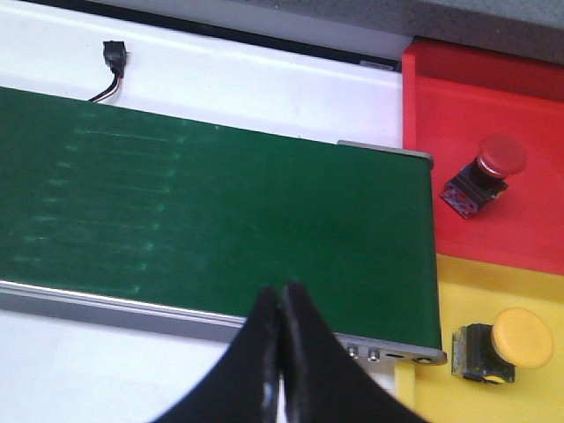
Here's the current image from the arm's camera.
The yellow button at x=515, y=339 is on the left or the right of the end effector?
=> right
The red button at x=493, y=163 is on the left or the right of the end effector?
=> right
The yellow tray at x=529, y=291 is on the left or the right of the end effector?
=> right
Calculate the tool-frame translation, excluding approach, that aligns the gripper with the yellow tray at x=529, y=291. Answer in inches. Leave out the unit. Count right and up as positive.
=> 8.0, -5.0
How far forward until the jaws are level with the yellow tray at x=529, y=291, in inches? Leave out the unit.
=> 8.6
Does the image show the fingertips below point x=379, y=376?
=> no
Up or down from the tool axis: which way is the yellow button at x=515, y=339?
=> down
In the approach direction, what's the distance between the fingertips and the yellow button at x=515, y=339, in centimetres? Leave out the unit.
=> 13.0
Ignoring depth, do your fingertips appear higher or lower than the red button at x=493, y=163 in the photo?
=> lower
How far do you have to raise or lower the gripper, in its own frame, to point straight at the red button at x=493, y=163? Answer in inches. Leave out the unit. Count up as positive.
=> -0.9
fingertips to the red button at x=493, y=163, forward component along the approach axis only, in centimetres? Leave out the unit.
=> 23.8
